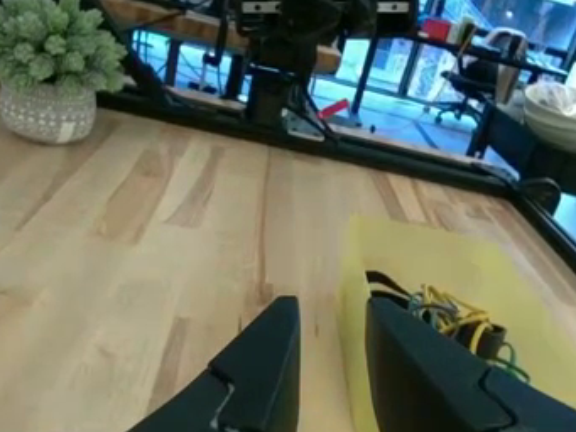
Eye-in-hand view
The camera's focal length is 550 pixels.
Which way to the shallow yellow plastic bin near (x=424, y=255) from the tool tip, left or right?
right
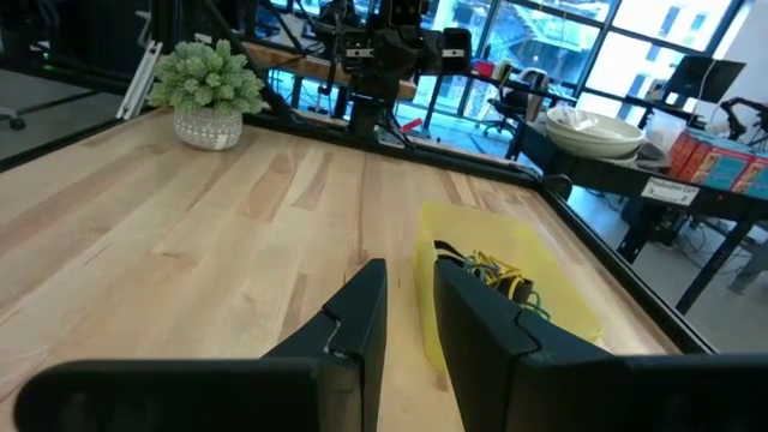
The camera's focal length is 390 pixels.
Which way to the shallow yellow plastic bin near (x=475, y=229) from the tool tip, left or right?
right
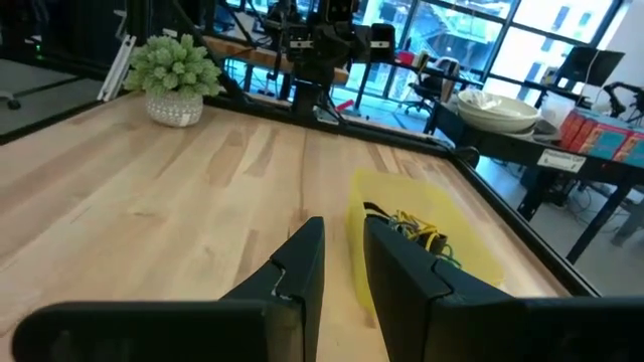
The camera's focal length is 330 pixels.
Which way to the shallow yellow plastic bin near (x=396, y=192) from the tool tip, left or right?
right
